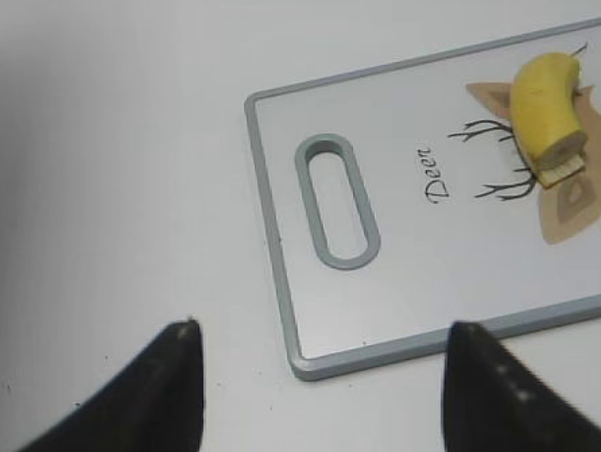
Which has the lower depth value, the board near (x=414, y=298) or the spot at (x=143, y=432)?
The spot at (x=143, y=432) is closer to the camera.
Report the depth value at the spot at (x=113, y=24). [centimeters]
That's 54.4 cm.
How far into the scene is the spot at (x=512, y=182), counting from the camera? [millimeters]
Depth: 404 mm.
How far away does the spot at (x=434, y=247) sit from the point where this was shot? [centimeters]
38.3 cm or so.
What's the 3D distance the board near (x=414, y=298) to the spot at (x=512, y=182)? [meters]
Best guess: 0.102 m.
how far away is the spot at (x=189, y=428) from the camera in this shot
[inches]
The camera is 4.4 in from the spot at (x=189, y=428).
